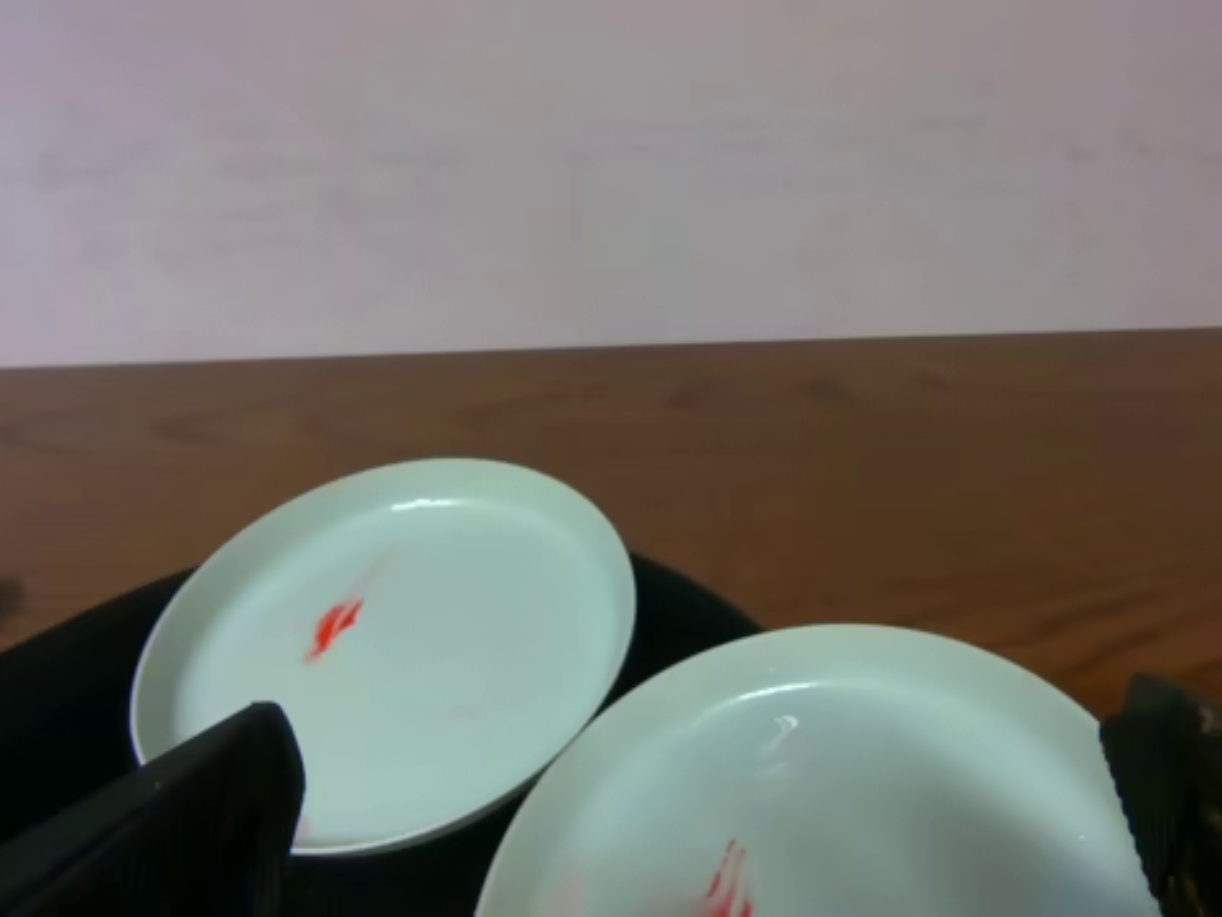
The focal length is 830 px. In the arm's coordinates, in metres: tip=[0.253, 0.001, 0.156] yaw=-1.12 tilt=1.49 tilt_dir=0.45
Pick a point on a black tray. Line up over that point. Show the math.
Black tray: at (42, 737)
Going straight down, the gripper lands: below the image
Offset right in the image: about -0.244 m
Offset up in the image: about 0.147 m
Image right, in the arm's axes = (cos(yaw), sin(yaw)) = (cos(-1.12), sin(-1.12)) = (0.436, -0.900)
Image up, in the arm's axes = (-sin(yaw), cos(yaw)) = (0.900, 0.436)
Move = offset right * image right + offset up * image up = -0.244 * (0.436, -0.900) + 0.147 * (0.900, 0.436) = (0.026, 0.284) m
New position = tip + move = (0.253, 0.001) + (0.026, 0.284) = (0.279, 0.285) m
Distance to move = sqrt(0.026^2 + 0.284^2) = 0.285 m
Lined up before the move (within 0.02 m)? 0.285 >= 0.02, so no
